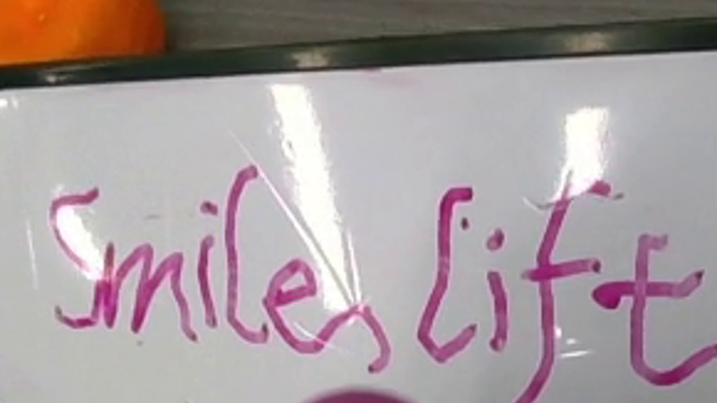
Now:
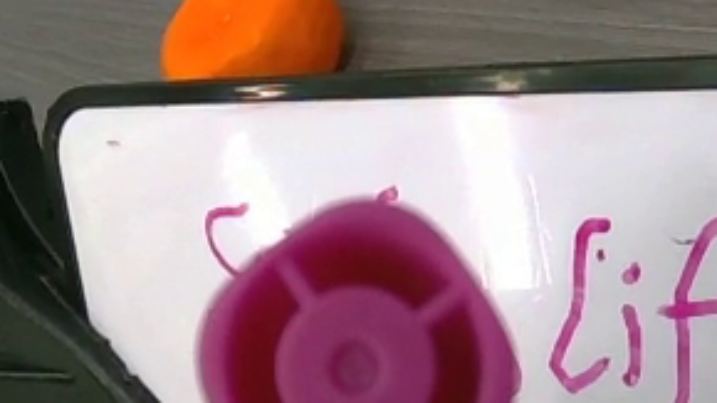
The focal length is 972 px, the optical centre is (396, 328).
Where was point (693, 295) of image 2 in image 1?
[555, 257]
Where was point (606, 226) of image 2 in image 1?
[469, 194]
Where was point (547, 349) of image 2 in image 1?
[415, 321]
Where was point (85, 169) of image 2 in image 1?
out of view
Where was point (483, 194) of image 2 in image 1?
[345, 169]
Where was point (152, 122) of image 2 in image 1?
out of view
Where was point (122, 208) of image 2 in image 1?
out of view
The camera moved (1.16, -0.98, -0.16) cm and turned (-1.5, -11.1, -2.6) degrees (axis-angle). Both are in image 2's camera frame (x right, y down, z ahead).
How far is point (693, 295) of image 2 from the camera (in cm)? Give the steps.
Same point in image 1: (555, 257)
Lens distortion: small
With the camera's turn undone = (555, 257) rotated by (1.5, 11.1, 2.6) degrees = (762, 239)
Parallax in x = 762 - 693 = 69 px
Pixels from centre = 762 - 396 = 366 px
Depth = (focal length * move right - pixels from centre * move ahead) / parallax = (972 * 1.16 - 366 * (-0.16)) / 69 = (1127.52 - (-58.56)) / 69 = 1186.08 / 69 = 17.2 cm
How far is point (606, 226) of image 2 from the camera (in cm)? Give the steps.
Same point in image 1: (469, 194)
Lens distortion: small
With the camera's turn undone = (469, 194) rotated by (1.5, 11.1, 2.6) degrees = (671, 171)
Parallax in x = 671 - 606 = 65 px
Pixels from centre = 671 - 396 = 275 px
Depth = (focal length * move right - pixels from centre * move ahead) / parallax = (972 * 1.16 - 275 * (-0.16)) / 65 = (1127.52 - (-44)) / 65 = 1171.52 / 65 = 18.0 cm
